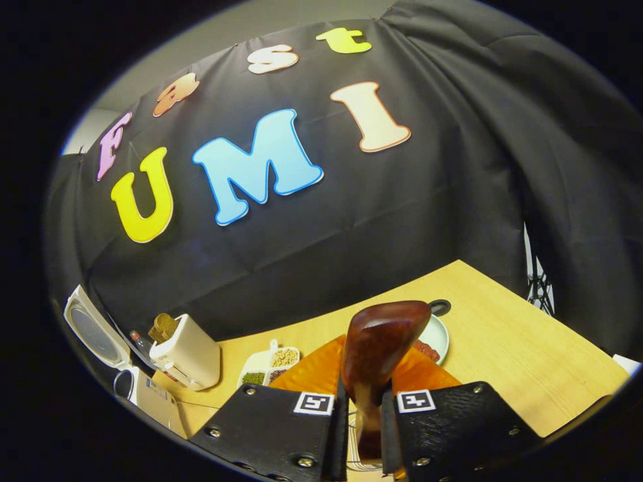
Depth reading at pixel (x=468, y=138)?
a. 28cm
b. 84cm
c. 146cm
d. 49cm
Answer:
d.
depth of pixel (x=267, y=301)
a. 64cm
b. 20cm
c. 116cm
d. 36cm
Answer:
a.
What's the depth of pixel (x=498, y=146) in this frame?
a. 156cm
b. 43cm
c. 82cm
d. 296cm
Answer:
b.
Is pixel (x=431, y=344) nearer to the point the photo was taken from than pixel (x=422, y=185)?
a. No
b. Yes
Answer:
b.
Looking at this photo, would you say pixel (x=184, y=185) is nearer to the camera than pixel (x=207, y=339)?
a. Yes
b. No
Answer:
b.
Can you measure pixel (x=184, y=185) to pixel (x=498, y=146)?
a. 148cm
b. 100cm
c. 67cm
Answer:
b.
